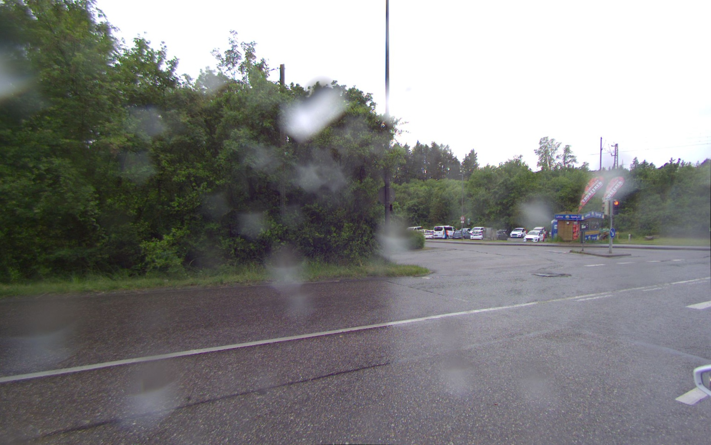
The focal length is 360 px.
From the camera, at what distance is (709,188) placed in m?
48.4

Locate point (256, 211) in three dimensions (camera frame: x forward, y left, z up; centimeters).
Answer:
(1120, 314, 39)

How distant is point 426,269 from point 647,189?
5886 cm

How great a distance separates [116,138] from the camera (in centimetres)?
741

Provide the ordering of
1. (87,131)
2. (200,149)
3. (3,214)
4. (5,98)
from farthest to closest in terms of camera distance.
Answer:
1. (200,149)
2. (87,131)
3. (5,98)
4. (3,214)

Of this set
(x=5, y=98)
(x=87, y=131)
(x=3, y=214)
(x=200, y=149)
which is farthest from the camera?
(x=200, y=149)

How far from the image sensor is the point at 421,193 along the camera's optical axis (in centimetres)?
7704

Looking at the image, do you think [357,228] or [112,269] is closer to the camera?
[112,269]

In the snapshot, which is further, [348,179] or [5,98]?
[348,179]

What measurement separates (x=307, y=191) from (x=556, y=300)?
7497 mm

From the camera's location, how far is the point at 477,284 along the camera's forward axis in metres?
9.13

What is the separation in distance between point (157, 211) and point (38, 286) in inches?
140

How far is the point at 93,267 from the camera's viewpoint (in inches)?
334

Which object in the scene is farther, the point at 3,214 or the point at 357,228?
the point at 357,228

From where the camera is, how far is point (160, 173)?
8.76 m

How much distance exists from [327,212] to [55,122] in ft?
23.6

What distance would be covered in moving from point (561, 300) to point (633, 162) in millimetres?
66379

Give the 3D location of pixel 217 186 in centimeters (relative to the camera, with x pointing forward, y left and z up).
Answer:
(981, 379, 100)

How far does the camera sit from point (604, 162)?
22.1 meters

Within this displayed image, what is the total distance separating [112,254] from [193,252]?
2490 millimetres

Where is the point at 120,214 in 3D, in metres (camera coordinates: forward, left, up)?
(9.13, 5.95, 0.25)

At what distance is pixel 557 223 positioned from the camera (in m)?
35.9

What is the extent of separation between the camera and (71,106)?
8.15 meters
